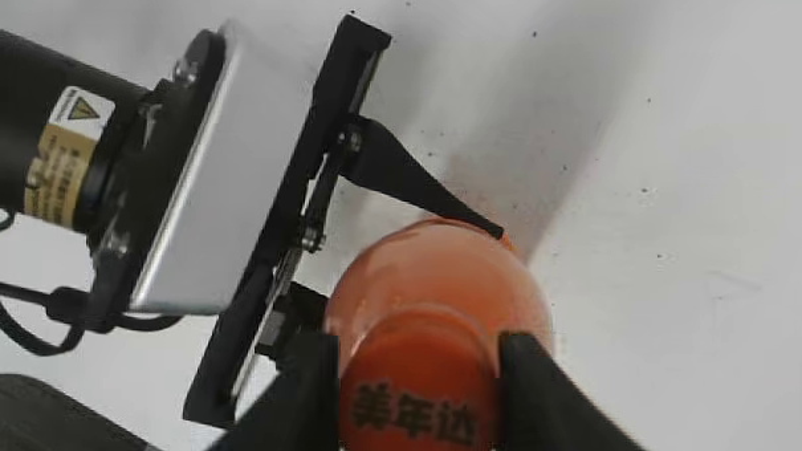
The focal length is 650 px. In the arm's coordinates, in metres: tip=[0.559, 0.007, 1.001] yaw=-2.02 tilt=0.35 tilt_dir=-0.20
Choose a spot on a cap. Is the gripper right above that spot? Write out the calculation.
Cap: pixel (420, 413)
Spot straight below the gripper: (421, 384)
Offset right in the image ≈ 0.000 m
Offset up in the image ≈ -0.003 m
Image right, in the arm's axes = (cos(yaw), sin(yaw)) = (cos(-2.02), sin(-2.02)) = (-0.434, -0.901)
Image up, in the arm's axes = (-sin(yaw), cos(yaw)) = (0.901, -0.434)
Move = offset right × image right + offset up × image up = 0.000 × (-0.434, -0.901) + (-0.003) × (0.901, -0.434) = (-0.003, 0.001) m
Goal = tip + move = (0.559, 0.007) + (-0.003, 0.001) = (0.556, 0.008) m
Distance to move = √((-0.003)² + 0.001²) = 0.003 m
Lined up (within 0.02 m)? 0.003 < 0.02, so yes
